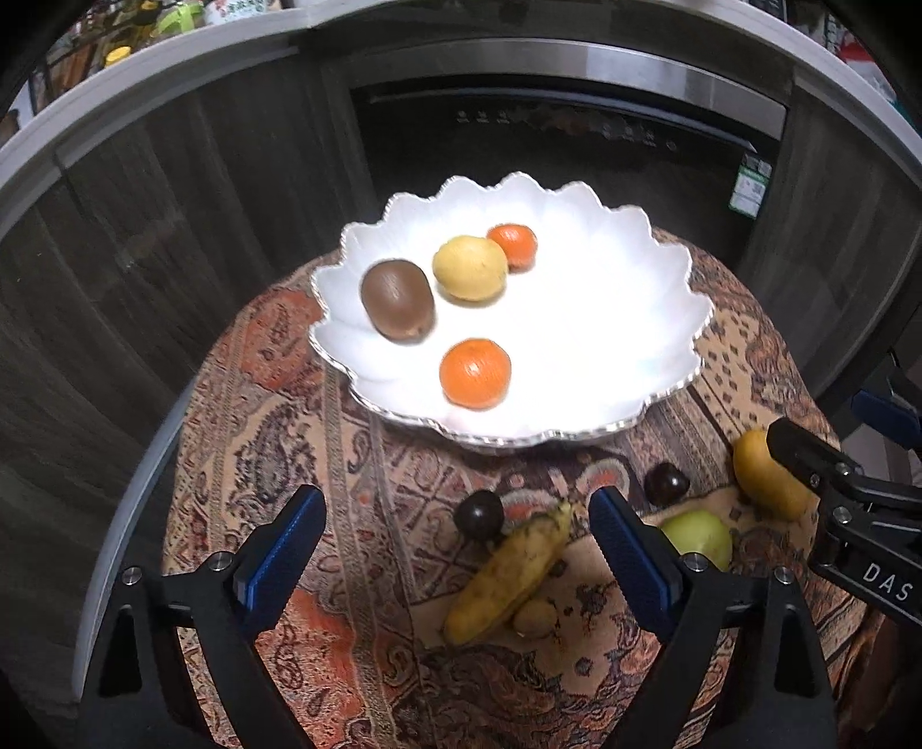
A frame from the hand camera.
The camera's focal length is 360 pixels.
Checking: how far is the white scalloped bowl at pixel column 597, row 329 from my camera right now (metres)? 0.264 m.
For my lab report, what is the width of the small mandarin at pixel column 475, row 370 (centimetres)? 4.4 cm.
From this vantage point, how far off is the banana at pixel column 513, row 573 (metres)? 0.158 m.
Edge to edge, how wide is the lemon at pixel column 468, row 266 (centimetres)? 5.8 cm.
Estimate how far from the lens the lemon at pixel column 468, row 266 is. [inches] 10.0 in.
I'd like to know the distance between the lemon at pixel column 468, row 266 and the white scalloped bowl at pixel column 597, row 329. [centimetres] 11.2 cm.
